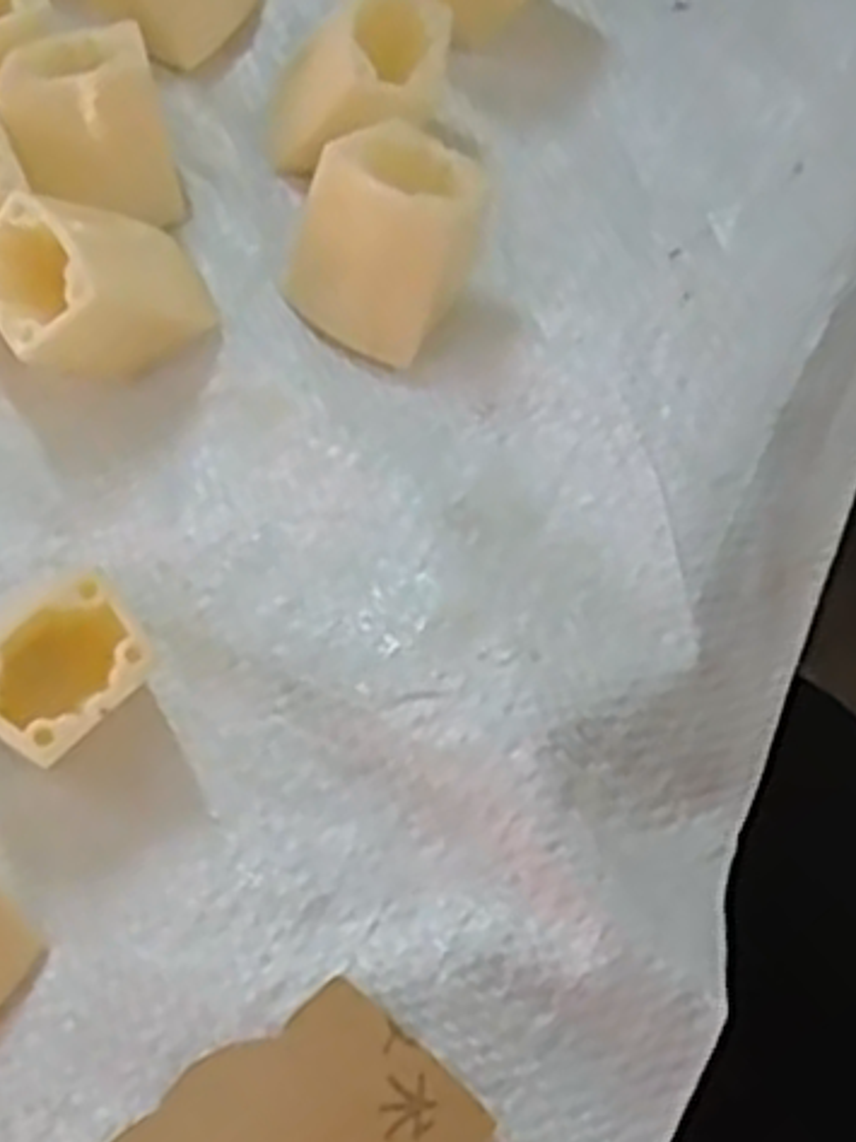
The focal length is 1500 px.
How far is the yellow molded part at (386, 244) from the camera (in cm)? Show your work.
Endpoints: (422, 130), (344, 347)
True span: about 5.2 cm
Span in the image = sqrt((422 - 344)^2 + (347 - 130)^2) = 231 px
Distance from the camera = focal length * true span / span in the image = 1500 * 5.2 / 231 = 33.8 cm
